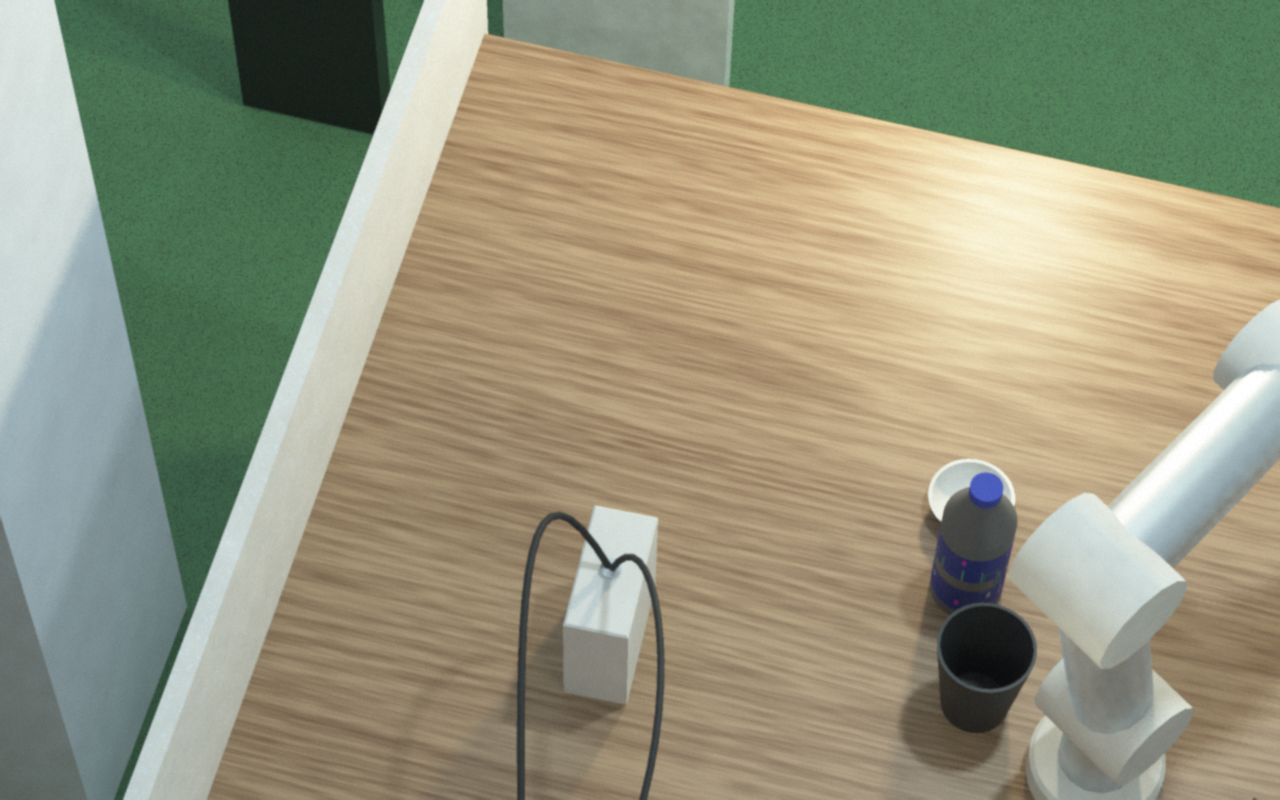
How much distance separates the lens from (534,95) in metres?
3.381

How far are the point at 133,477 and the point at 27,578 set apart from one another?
32.3 centimetres

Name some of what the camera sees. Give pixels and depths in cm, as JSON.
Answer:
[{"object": "bottle", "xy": [973, 545], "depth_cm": 295.9}]

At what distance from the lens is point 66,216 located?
10.382 feet

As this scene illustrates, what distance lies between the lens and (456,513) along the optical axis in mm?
3125

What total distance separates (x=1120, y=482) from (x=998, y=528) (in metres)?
0.245

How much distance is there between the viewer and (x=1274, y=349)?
8.891 feet

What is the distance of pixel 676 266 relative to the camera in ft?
10.742

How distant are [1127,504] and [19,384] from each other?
1124 millimetres

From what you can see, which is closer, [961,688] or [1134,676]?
[1134,676]

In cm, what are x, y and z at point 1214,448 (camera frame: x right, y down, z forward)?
(45.8, 3.9, 263.1)

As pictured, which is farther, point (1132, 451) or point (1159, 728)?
point (1132, 451)

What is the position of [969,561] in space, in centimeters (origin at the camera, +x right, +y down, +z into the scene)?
(29.7, 14.6, 298.0)

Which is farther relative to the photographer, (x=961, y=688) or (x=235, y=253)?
(x=235, y=253)

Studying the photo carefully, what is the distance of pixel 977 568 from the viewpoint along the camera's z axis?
2989 millimetres

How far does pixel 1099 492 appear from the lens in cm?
314.7

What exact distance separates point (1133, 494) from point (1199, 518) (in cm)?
5.6

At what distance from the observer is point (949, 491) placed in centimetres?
313.9
